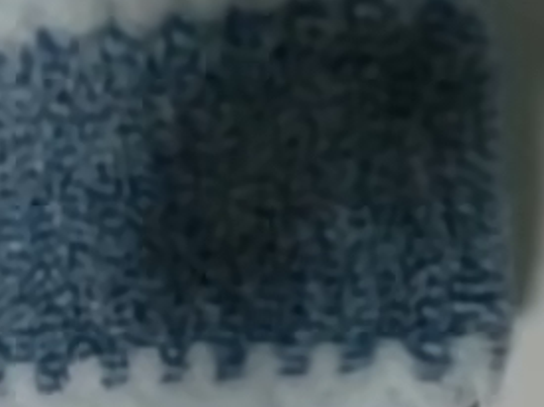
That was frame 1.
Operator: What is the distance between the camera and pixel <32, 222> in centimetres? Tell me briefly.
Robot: The estimated depth of pixel <32, 222> from the camera is 15.7cm.
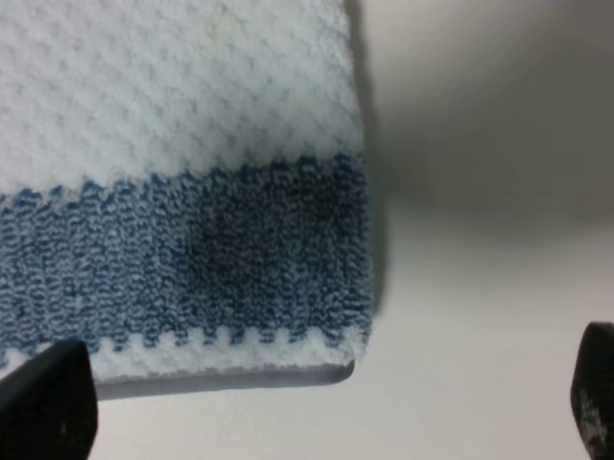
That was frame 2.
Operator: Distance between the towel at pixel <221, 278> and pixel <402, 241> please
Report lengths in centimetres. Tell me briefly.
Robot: The towel at pixel <221, 278> and pixel <402, 241> are 5.2cm apart.
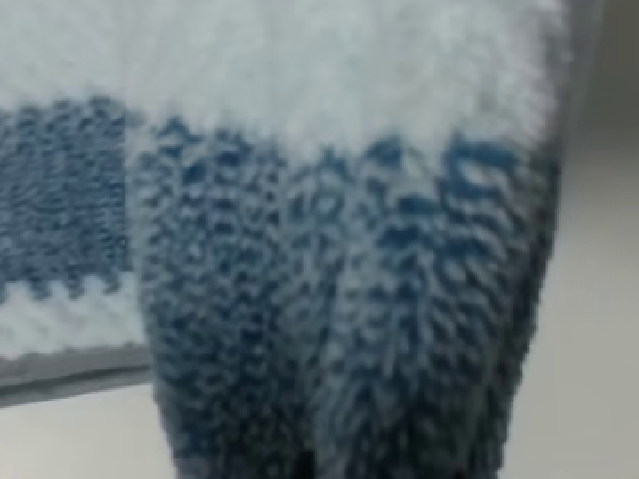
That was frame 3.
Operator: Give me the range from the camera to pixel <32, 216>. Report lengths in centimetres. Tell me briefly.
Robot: Pixel <32, 216> sits 23.4cm from the camera.
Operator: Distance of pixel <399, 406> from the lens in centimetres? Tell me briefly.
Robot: The estimated depth of pixel <399, 406> from the camera is 10.9cm.
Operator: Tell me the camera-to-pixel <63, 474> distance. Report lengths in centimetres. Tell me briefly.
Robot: Looking through the camera, pixel <63, 474> is about 25.3cm away.
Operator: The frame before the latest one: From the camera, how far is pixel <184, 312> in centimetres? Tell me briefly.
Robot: From the lens, pixel <184, 312> is about 15.8cm away.
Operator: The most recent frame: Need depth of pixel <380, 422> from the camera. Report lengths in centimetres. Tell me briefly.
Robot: The depth of pixel <380, 422> is 10.9cm.
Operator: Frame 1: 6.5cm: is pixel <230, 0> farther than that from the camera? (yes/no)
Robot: yes
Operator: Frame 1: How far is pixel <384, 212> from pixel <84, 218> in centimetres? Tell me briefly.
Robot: The vector from pixel <384, 212> to pixel <84, 218> has a length of 3.8cm.
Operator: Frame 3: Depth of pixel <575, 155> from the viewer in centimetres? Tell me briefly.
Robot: The camera sees pixel <575, 155> at a depth of 25.2cm.
